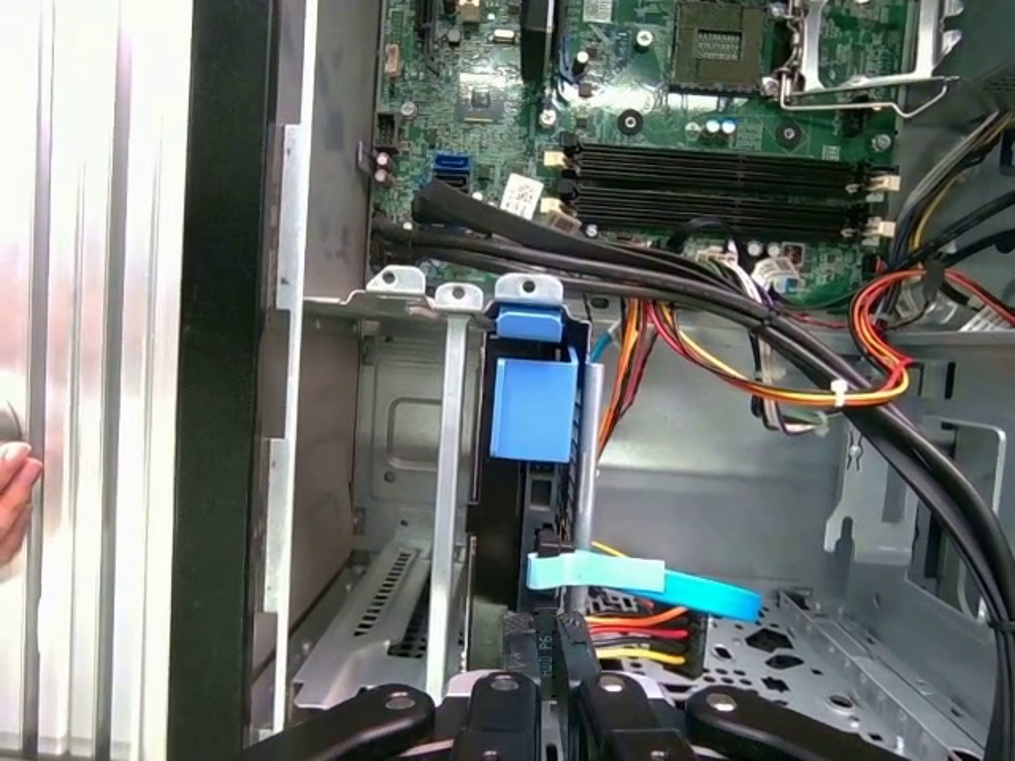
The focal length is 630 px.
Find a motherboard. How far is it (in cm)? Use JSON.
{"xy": [622, 119], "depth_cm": 29.5}
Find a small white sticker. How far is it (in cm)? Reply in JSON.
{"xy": [524, 191], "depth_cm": 23.2}
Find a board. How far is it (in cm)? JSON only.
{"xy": [428, 87], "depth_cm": 29.7}
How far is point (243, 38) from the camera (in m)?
0.144
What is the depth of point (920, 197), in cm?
28.8
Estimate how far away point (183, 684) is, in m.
0.154
